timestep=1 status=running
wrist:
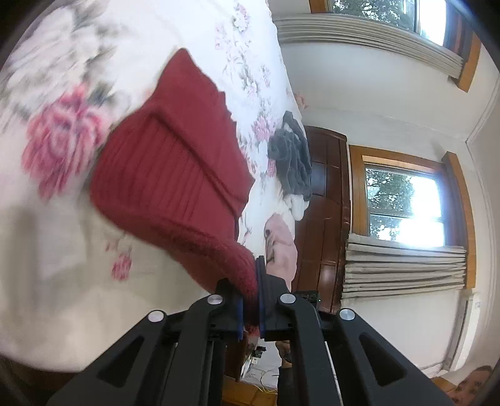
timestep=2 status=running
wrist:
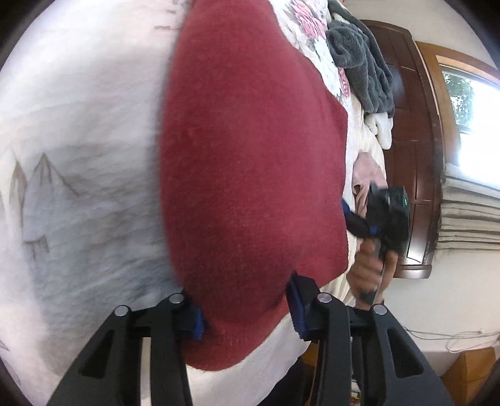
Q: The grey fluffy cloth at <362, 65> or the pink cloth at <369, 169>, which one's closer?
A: In the depth comparison of the pink cloth at <369, 169> and the grey fluffy cloth at <362, 65>, the closer one is the grey fluffy cloth.
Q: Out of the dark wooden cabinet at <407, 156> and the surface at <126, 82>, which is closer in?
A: Comparing the dark wooden cabinet at <407, 156> and the surface at <126, 82>, the smaller distance from the camera belongs to the surface at <126, 82>.
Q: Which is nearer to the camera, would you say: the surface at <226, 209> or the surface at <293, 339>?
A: Between the surface at <226, 209> and the surface at <293, 339>, the lens is nearest to the surface at <226, 209>.
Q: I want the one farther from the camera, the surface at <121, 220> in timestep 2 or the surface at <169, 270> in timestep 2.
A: Ranking the surface at <121, 220> in timestep 2 and the surface at <169, 270> in timestep 2 by depth, the farther comes out as the surface at <169, 270> in timestep 2.
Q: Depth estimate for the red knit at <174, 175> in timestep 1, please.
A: The red knit at <174, 175> in timestep 1 has a depth from the camera of 309 mm.
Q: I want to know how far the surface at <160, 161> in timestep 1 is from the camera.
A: The depth of the surface at <160, 161> in timestep 1 is 268 mm.
